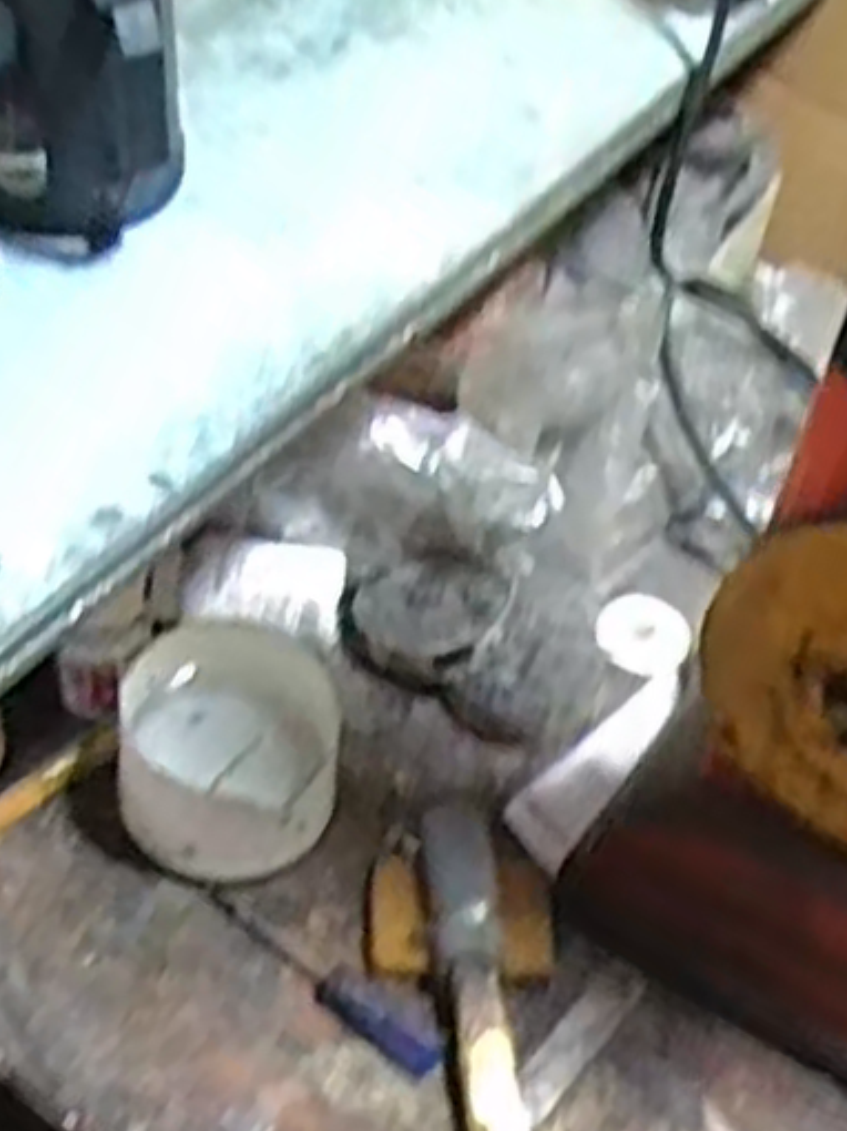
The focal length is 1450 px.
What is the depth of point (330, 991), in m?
0.546
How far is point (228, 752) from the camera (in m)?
0.574
